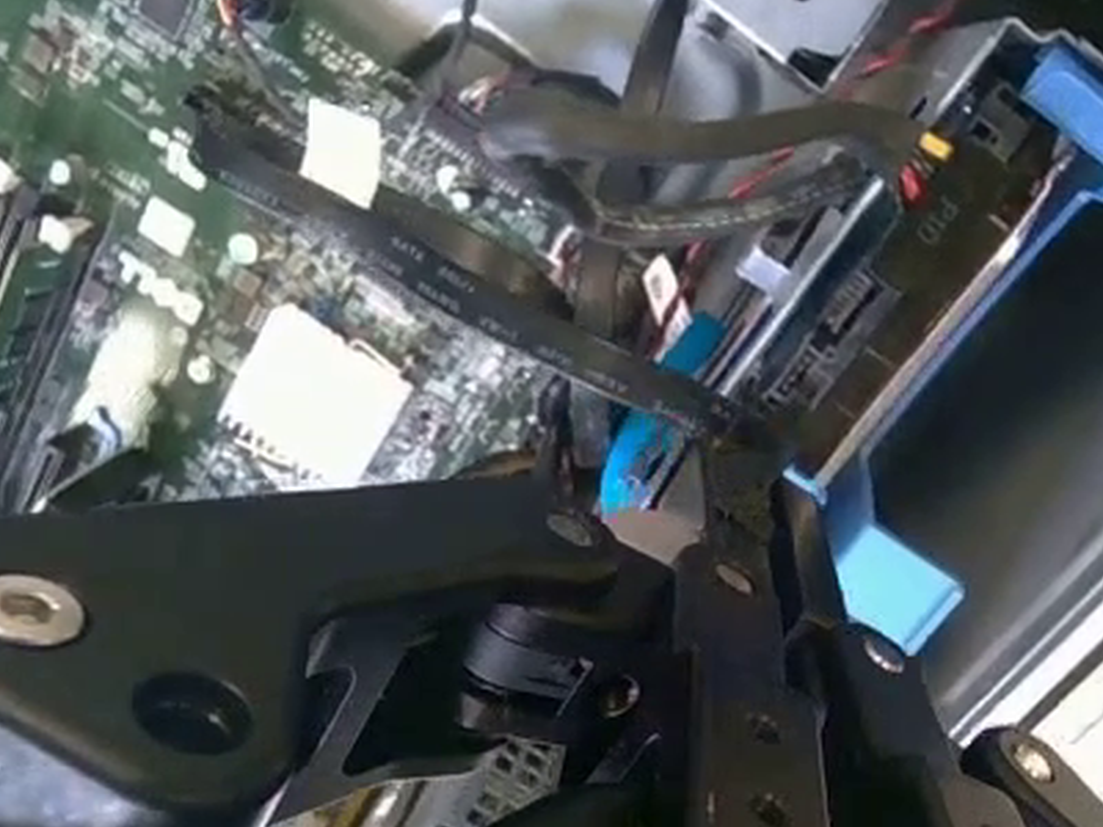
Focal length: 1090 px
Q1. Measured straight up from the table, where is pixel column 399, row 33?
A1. 0.0 centimetres

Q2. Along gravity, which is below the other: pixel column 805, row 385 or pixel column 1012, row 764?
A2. Pixel column 805, row 385

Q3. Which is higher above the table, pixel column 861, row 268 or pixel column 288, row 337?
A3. Pixel column 861, row 268

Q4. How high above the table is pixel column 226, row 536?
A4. 24.6 centimetres

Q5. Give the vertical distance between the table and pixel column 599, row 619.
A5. 22.6 centimetres

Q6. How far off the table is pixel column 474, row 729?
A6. 23.5 centimetres

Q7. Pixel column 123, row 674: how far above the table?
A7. 26.4 centimetres

